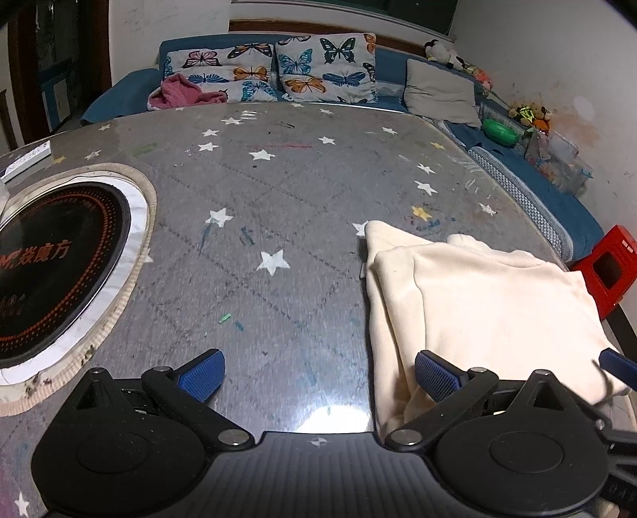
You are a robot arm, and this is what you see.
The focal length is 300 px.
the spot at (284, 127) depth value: 37.4 centimeters
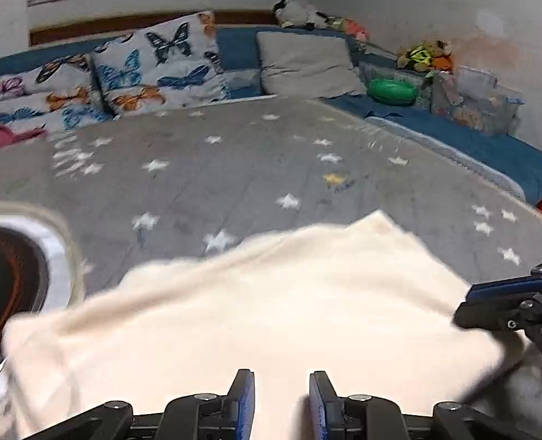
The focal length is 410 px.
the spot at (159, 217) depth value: 32.9 centimeters
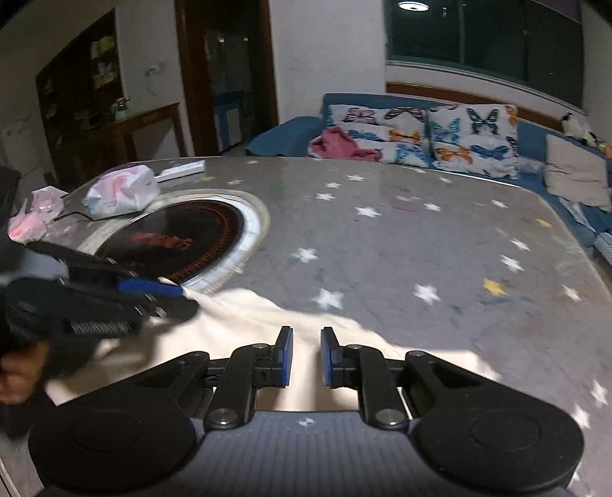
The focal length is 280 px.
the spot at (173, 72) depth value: 180.6 centimeters
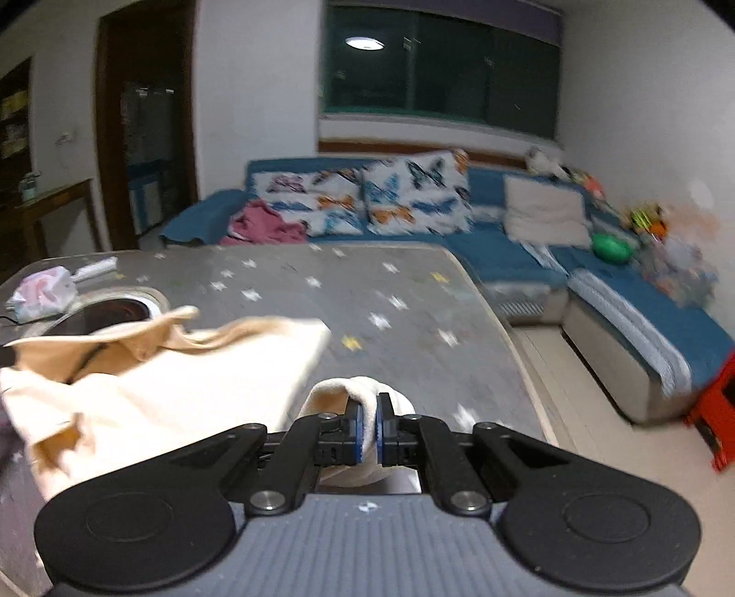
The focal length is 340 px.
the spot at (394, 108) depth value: 231.0 centimeters
